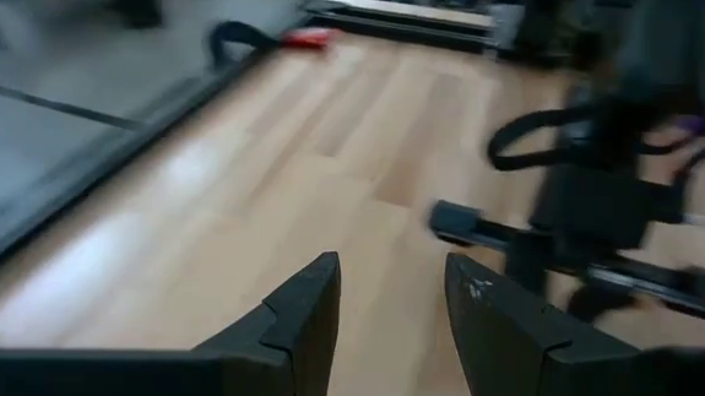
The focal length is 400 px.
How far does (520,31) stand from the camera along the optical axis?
0.586 metres

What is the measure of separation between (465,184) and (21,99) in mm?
2754

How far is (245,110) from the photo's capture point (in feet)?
1.610

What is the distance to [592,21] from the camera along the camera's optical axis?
10.20 inches

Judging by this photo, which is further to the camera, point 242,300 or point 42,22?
point 42,22

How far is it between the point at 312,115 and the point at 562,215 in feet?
1.084

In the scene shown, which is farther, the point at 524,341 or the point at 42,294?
the point at 42,294

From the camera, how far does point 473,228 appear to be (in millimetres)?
251

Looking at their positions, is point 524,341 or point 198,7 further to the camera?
point 198,7

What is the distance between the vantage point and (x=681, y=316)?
28.3cm

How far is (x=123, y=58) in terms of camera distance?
264.8 centimetres

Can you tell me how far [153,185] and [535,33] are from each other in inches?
21.61

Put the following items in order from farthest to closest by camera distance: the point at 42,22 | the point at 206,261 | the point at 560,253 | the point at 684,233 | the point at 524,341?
the point at 42,22
the point at 684,233
the point at 206,261
the point at 560,253
the point at 524,341

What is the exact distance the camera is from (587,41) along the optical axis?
256 millimetres

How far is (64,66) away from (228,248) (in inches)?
115.71

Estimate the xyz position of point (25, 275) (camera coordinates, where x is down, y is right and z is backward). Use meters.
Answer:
(0.060, -0.253, -0.308)

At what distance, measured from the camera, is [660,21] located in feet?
0.597

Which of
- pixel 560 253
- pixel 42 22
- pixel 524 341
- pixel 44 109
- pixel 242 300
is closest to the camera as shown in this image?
pixel 524 341

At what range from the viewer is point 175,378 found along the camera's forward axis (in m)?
0.034

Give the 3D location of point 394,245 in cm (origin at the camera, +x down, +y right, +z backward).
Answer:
(4.0, 3.5, -33.3)

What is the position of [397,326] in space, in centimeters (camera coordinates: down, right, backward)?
(9.1, 3.2, -27.8)

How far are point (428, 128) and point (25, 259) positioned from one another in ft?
1.322

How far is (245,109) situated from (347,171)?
0.173 m
